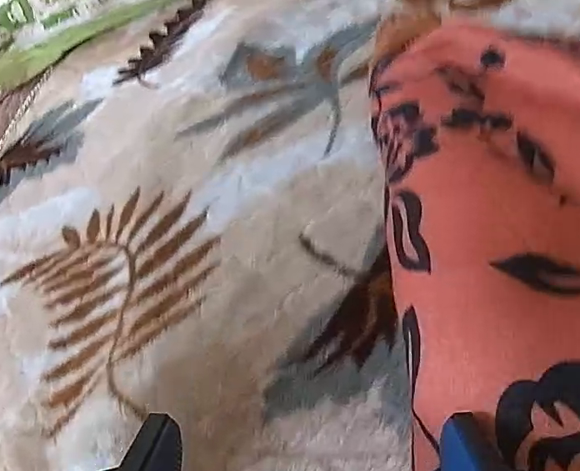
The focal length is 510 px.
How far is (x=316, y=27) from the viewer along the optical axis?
1.264 feet

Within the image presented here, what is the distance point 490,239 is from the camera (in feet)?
0.468

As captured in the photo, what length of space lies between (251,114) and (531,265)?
23.3 cm

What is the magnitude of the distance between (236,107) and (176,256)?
129 millimetres

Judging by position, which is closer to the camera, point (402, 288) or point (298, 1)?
point (402, 288)

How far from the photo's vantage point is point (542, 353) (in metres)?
0.115

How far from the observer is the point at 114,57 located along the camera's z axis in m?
0.478

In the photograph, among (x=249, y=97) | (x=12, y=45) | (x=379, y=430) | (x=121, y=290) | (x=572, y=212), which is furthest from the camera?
(x=12, y=45)

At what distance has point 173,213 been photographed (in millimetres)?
285

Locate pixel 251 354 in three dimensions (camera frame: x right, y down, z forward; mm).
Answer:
(-16, 48, 203)

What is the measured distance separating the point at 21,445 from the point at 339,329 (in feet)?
0.534

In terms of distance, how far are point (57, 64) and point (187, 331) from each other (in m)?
0.435

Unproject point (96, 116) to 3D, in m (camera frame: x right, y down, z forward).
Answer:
(-0.165, -0.105, 0.409)

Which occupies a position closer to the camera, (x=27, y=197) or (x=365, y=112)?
(x=365, y=112)

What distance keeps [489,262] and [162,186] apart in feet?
0.725

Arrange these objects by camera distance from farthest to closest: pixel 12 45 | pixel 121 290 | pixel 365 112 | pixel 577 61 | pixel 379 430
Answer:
pixel 12 45 > pixel 365 112 > pixel 121 290 > pixel 577 61 > pixel 379 430

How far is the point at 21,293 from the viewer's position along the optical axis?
0.287m

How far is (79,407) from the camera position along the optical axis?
0.208 meters

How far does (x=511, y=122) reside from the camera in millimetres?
183

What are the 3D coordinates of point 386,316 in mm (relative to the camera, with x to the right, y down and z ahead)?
(39, 33, 204)

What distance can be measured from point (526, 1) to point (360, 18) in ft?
0.436

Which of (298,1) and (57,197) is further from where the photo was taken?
(298,1)

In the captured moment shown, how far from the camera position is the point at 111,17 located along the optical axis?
471mm
